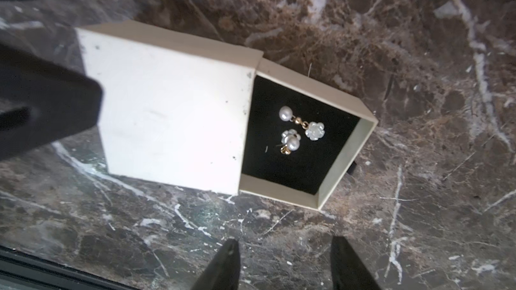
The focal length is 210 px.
pre-approach TCP alignment for the earring near [314, 127] - right 2 centimetres, up 3 centimetres
gripper advance to level with the earring near [314, 127] - 6 centimetres
